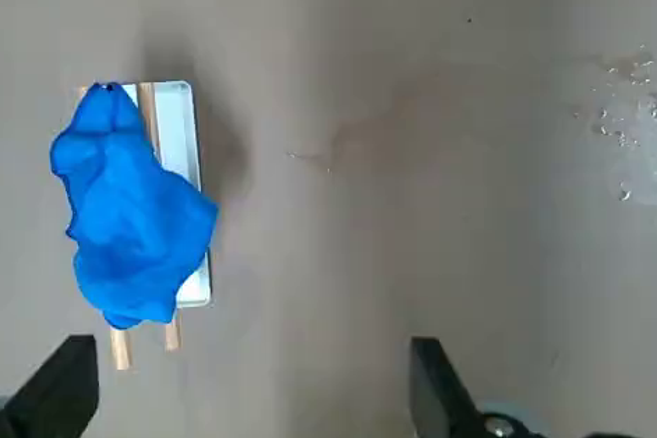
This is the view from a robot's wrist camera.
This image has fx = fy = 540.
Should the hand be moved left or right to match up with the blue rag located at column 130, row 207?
Left
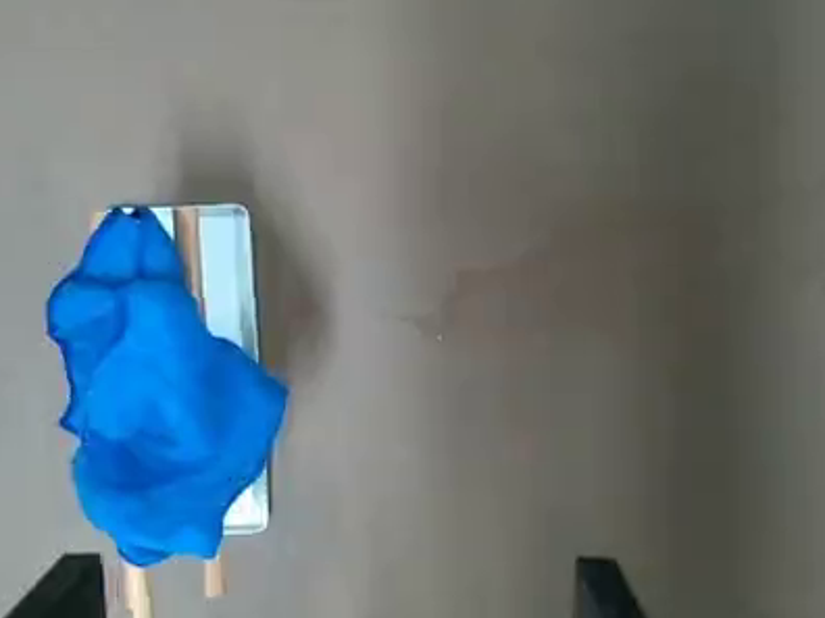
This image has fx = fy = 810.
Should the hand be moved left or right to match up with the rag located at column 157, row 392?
Left
